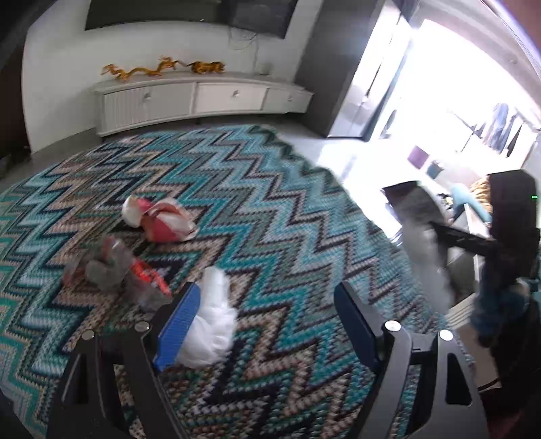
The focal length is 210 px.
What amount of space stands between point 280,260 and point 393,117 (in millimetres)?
3612

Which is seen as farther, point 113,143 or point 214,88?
point 214,88

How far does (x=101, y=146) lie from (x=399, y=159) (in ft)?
10.618

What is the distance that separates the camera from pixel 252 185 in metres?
0.252

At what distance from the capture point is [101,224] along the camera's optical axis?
0.509 ft

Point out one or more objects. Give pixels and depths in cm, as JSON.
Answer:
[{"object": "zigzag rug", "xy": [271, 203], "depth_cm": 23.8}]

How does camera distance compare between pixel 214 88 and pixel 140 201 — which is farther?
pixel 214 88

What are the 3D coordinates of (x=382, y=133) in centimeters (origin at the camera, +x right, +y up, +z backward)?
(186.1, 151.8, -273.6)

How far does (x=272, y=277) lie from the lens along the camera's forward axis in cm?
17.5

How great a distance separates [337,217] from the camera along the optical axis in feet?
0.829

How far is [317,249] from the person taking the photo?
0.210 meters

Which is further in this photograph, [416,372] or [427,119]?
[427,119]

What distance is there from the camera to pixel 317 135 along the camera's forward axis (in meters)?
1.870

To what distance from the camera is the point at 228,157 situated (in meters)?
0.280

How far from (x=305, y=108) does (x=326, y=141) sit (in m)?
0.406

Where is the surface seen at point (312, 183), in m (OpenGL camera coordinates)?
(0.063, 0.061, -0.281)

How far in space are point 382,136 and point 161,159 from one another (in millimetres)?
3637

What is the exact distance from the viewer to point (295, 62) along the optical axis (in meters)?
1.605
